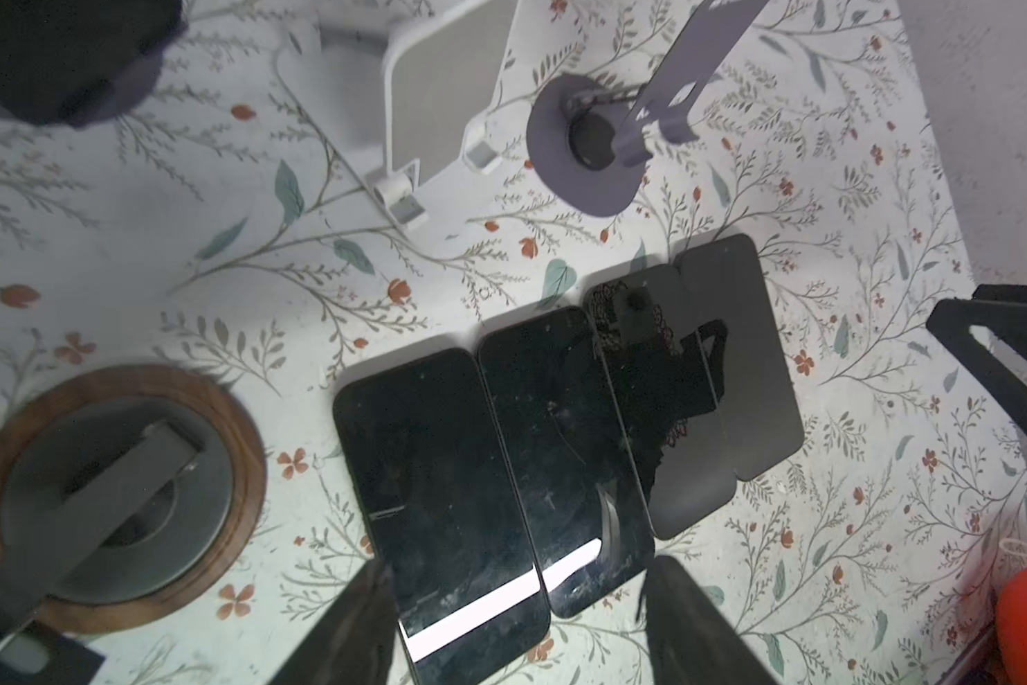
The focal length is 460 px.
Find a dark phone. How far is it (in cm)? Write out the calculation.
Position in the image: (414, 421)
Opposite edges: (397, 368), (491, 673)
Size in pixels = √((491 − 397)² + (673 − 368)²) = 319 px
True size ≈ 14.6 cm
Distance = focal length × true size / size in pixels = 460 × 14.6 / 319 = 21.1 cm
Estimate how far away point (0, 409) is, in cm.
17.4
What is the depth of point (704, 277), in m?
0.303
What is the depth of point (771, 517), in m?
0.315
